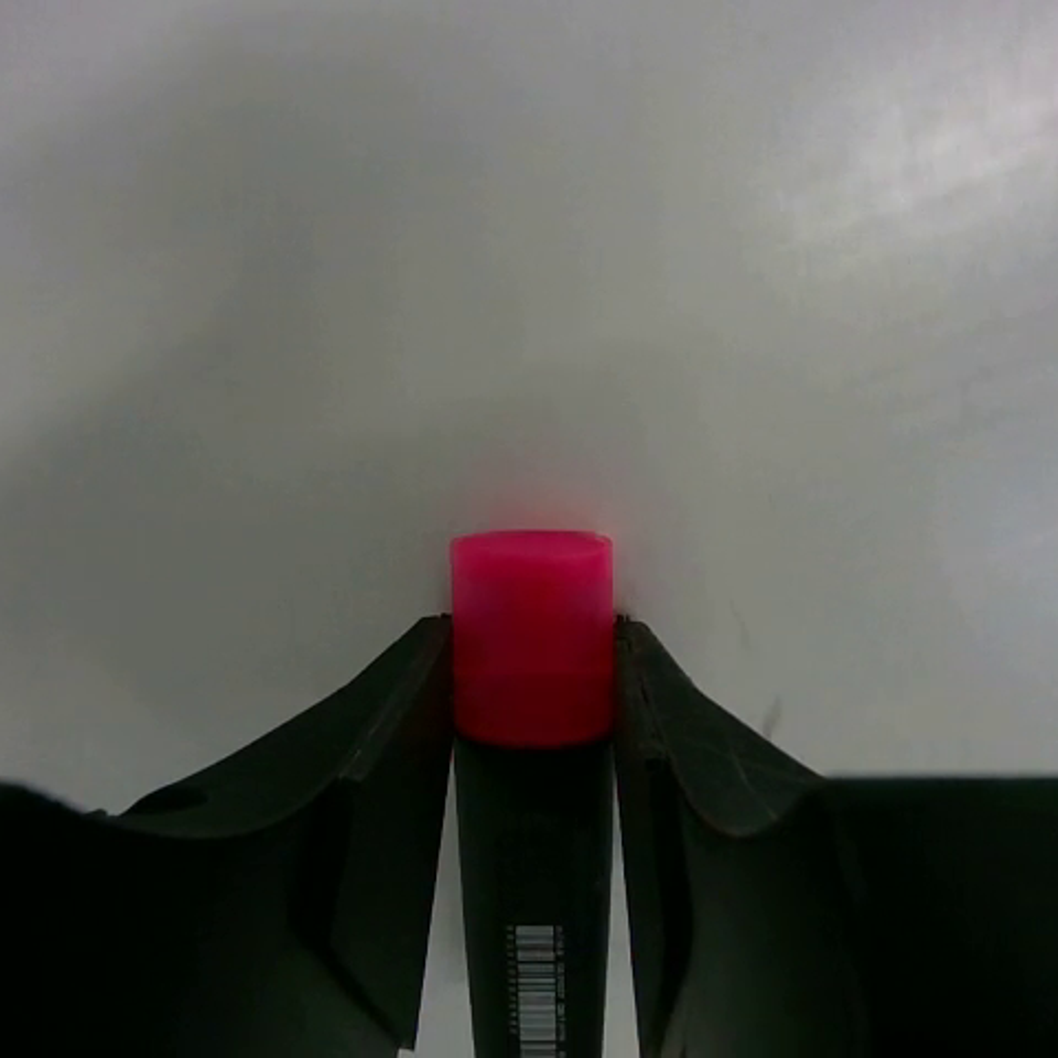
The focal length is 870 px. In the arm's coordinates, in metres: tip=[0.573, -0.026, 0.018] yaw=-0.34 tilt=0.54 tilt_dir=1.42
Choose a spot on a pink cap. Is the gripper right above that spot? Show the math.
Pink cap: pixel (532, 594)
Spot straight below the gripper: (528, 637)
Gap right in the image: about 0.003 m
Gap up in the image: about 0.017 m
Image right, in the arm's axes = (cos(yaw), sin(yaw)) = (cos(-0.34), sin(-0.34)) = (0.943, -0.333)
Image up, in the arm's axes = (-sin(yaw), cos(yaw)) = (0.333, 0.943)
Move = gap right * image right + gap up * image up = 0.003 * (0.943, -0.333) + 0.017 * (0.333, 0.943) = (0.008, 0.015) m
Goal = tip + move = (0.573, -0.026) + (0.008, 0.015) = (0.581, -0.011) m
Length of the move = sqrt(0.008^2 + 0.015^2) = 0.017 m
Lined up (within 0.02 m)? 0.017 < 0.02, so yes
